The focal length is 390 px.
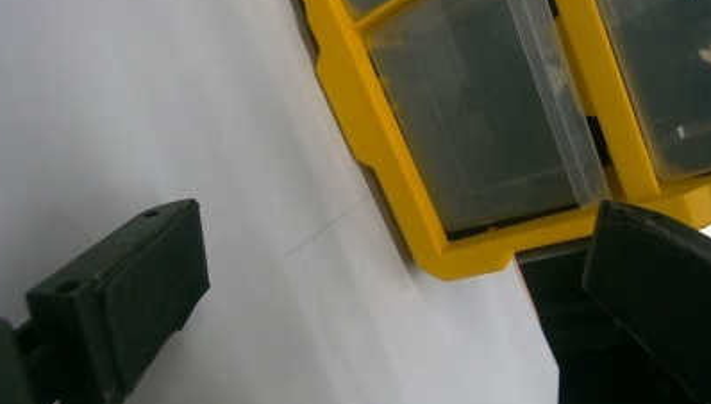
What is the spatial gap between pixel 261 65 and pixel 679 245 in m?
0.155

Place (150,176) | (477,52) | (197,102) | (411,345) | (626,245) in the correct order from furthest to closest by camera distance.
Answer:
(411,345), (477,52), (197,102), (150,176), (626,245)

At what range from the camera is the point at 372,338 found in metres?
0.174

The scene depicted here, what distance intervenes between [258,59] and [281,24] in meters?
0.033

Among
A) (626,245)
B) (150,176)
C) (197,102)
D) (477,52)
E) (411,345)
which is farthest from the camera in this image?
(411,345)

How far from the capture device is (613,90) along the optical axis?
0.147m

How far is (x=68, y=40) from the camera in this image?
0.106m

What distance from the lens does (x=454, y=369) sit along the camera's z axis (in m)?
0.226

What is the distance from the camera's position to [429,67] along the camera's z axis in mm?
183

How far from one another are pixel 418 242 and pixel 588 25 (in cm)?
11.8

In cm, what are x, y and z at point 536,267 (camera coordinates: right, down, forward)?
(71.1, 25.6, 150.6)

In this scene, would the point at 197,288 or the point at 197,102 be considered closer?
the point at 197,288

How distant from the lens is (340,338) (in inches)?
6.20

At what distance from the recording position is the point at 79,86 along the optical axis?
0.343 feet

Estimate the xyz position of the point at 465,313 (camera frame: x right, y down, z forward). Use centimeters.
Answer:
(7.4, 7.6, 26.1)

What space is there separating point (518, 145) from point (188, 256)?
5.85 inches

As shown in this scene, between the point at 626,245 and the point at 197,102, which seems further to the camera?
the point at 197,102

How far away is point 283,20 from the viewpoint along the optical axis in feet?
0.618

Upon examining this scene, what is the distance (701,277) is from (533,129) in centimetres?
11.5

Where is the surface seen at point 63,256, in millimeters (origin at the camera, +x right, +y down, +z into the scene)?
(-68, 13, 91)

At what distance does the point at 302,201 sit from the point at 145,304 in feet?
0.324

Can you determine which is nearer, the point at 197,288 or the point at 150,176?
the point at 197,288

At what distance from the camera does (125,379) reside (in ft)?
0.199
